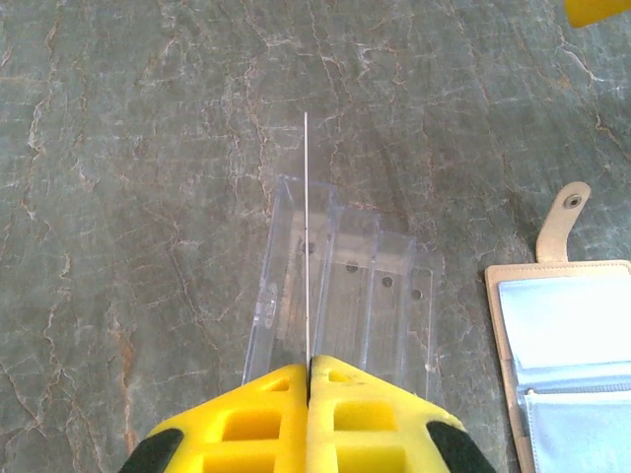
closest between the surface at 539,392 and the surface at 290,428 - the surface at 290,428
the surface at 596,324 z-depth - 24 centimeters
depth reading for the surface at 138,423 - 21 centimeters
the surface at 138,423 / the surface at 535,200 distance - 29 centimeters
